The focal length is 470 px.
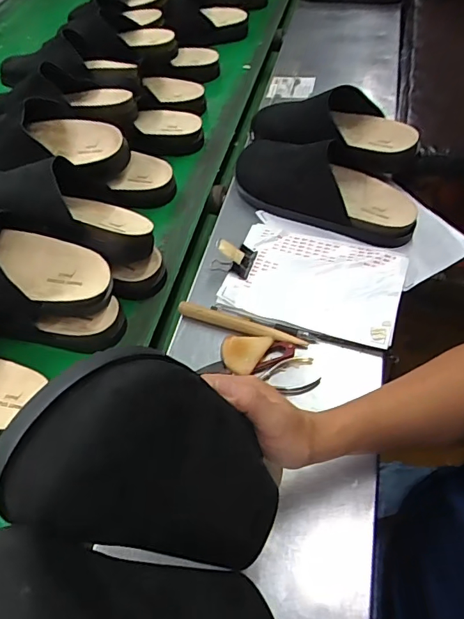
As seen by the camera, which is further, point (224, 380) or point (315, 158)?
point (315, 158)

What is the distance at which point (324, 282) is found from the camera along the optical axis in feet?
1.951

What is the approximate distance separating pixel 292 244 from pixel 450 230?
0.720 feet

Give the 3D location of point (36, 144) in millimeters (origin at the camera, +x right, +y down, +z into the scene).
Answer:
(-274, -230, 655)

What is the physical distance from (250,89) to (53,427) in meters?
0.942

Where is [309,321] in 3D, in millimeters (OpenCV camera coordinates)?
(92, 14, 559)

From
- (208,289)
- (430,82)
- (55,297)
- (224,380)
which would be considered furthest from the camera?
(430,82)

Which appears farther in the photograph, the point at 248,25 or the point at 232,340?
the point at 248,25

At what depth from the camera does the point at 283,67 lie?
0.929 metres

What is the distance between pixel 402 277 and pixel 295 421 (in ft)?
1.025

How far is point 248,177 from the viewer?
2.294ft

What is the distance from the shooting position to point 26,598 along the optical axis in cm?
17.7

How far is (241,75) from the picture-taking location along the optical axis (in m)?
0.980

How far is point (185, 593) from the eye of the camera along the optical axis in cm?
25.4

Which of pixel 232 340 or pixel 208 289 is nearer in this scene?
pixel 232 340

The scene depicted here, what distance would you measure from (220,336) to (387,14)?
3.102ft

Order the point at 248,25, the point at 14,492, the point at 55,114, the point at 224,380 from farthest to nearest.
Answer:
the point at 248,25 → the point at 55,114 → the point at 224,380 → the point at 14,492

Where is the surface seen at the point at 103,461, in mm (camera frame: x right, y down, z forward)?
(-62, 73, 226)

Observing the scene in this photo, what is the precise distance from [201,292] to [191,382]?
36.2cm

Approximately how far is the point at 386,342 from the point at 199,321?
8.63 inches

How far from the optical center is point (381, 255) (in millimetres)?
610

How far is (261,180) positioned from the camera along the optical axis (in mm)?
682

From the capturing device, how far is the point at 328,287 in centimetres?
59.1
